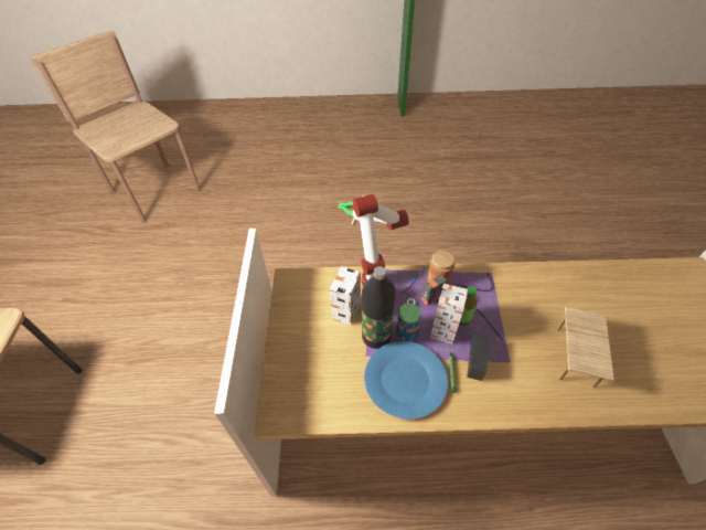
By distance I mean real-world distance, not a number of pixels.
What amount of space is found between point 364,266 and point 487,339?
42.4cm

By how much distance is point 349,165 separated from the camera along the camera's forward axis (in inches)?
112.52

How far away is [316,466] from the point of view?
5.374 ft

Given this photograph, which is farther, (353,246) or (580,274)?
(353,246)

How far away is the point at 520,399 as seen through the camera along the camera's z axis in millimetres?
1167

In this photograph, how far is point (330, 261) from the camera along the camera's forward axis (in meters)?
2.31

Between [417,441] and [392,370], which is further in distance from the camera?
[417,441]

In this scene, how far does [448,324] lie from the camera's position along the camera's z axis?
1210 millimetres

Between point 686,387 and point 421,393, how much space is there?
0.73 metres

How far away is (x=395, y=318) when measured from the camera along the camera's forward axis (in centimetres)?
134.0

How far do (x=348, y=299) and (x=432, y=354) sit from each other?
0.967ft

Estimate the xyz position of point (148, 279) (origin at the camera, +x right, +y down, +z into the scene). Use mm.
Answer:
(-1075, 78, 2244)

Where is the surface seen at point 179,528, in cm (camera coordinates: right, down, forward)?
(-61.5, 93.1, 151.2)

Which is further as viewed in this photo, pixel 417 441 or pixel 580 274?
pixel 417 441

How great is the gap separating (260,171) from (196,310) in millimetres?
1116

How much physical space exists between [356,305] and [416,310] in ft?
0.68

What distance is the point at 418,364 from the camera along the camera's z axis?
1.23 m

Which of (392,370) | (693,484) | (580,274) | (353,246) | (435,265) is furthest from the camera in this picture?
(353,246)

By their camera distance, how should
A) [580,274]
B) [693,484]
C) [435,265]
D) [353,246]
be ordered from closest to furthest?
[435,265] → [580,274] → [693,484] → [353,246]

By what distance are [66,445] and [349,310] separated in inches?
52.83

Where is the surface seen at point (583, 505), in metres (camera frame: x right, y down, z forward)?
(0.830, 0.866, 1.541)

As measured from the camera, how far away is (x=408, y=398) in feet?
3.83

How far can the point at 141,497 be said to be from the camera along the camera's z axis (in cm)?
157.7
